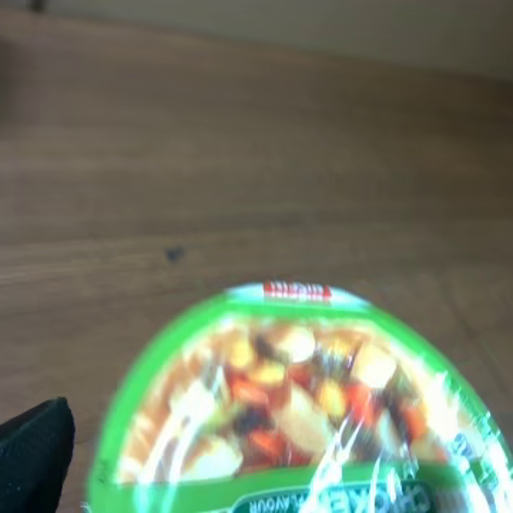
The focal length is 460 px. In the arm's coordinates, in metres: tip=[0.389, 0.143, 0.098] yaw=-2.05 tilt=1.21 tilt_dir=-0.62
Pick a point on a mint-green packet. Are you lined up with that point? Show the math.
Mint-green packet: at (294, 408)
Where the gripper would land if it went straight down: (293, 424)
Offset right in the image ≈ 0.000 m
Offset up in the image ≈ 0.003 m
Image right, in the arm's axes = (cos(yaw), sin(yaw)) = (cos(-2.05), sin(-2.05)) = (-0.461, -0.887)
Image up, in the arm's axes = (-sin(yaw), cos(yaw)) = (0.887, -0.461)
Move = offset right × image right + offset up × image up = 0.000 × (-0.461, -0.887) + 0.003 × (0.887, -0.461) = (0.003, -0.001) m
Target = tip + move = (0.389, 0.143) + (0.003, -0.001) = (0.392, 0.142) m
Distance to move = √(0.003² + (-0.001)²) = 0.003 m
Lined up (within 0.02 m)? 0.003 < 0.02, so yes
